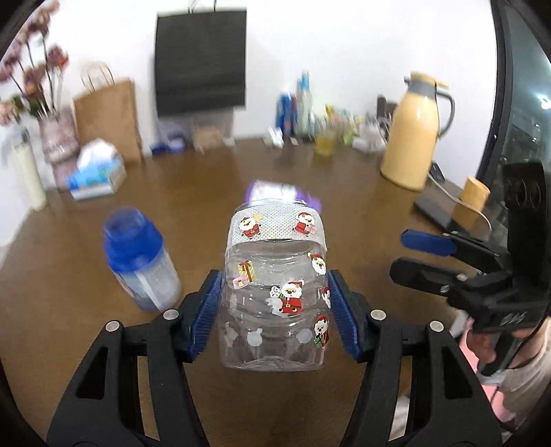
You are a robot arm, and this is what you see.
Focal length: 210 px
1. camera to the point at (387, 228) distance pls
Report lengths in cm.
32.9 cm or so.
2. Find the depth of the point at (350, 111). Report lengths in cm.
I'd estimate 88.2 cm.
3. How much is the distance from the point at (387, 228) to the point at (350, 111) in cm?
78.7 cm or so.
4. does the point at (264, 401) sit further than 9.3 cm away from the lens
yes
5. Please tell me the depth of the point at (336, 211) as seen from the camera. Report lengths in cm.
Close to 36.3 cm.
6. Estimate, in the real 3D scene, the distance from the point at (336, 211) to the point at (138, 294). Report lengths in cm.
Somewhere around 32.3 cm.
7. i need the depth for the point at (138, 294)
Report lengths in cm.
It's roughly 16.0 cm from the lens.
